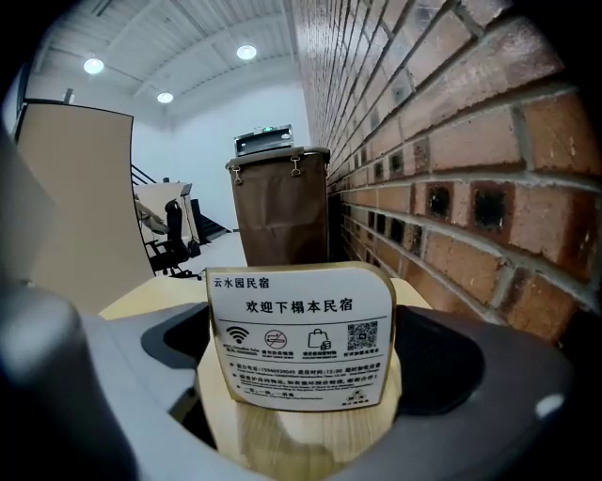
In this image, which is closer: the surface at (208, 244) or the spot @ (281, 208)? The spot @ (281, 208)
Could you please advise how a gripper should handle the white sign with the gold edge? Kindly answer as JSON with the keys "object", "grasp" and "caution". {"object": "white sign with a gold edge", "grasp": "close the jaws gently on its opposite side edges", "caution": "avoid squeezing hard or scraping the printed face"}
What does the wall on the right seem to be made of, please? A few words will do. Reddish-brown bricks with mortar
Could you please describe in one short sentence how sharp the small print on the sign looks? The smallest print on the sign is blurry and hard to read.
